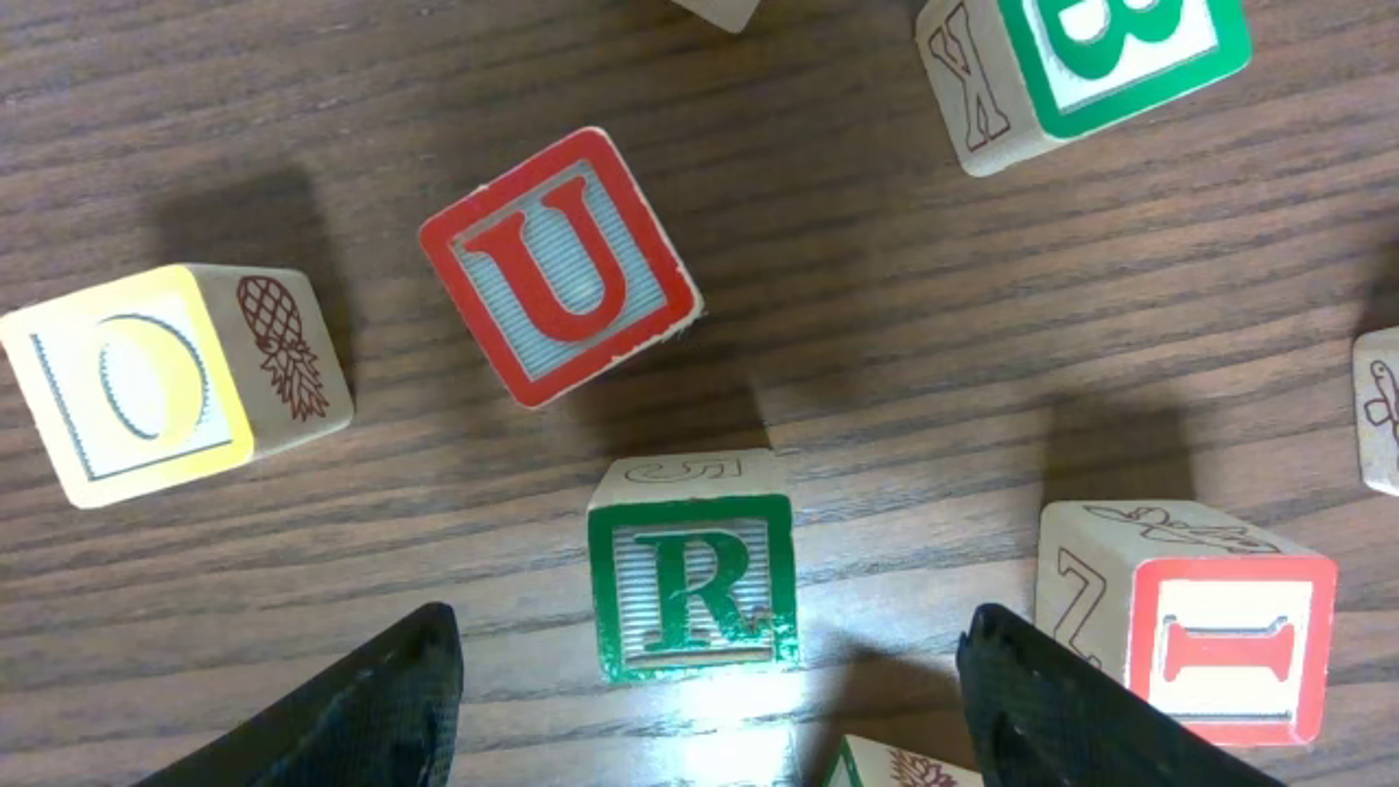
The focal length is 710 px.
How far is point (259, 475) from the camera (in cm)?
13.2
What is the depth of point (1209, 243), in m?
0.126
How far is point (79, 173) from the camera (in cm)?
12.4
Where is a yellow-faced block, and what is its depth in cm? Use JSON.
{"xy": [178, 368], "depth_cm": 9.9}
